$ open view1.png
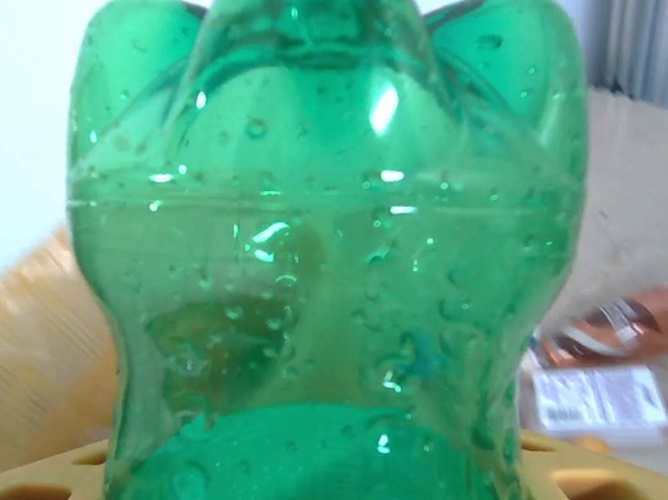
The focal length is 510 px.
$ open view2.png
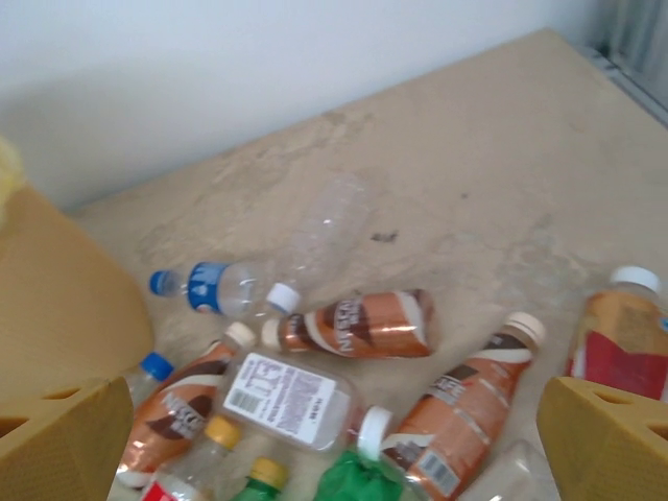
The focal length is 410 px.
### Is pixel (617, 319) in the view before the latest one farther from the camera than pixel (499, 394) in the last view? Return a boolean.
true

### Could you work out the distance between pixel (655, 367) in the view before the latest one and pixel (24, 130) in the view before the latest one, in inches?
24.8 inches

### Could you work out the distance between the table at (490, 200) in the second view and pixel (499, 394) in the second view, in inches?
8.9 inches

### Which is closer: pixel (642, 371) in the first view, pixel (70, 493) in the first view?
pixel (70, 493) in the first view

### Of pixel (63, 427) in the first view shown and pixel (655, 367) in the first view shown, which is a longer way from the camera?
pixel (655, 367) in the first view shown

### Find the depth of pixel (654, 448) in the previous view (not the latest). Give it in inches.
17.0 inches

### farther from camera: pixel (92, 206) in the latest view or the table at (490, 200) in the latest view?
pixel (92, 206) in the latest view

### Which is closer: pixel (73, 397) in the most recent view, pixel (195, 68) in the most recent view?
pixel (73, 397) in the most recent view

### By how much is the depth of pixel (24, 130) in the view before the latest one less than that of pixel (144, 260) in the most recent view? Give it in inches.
3.0 inches

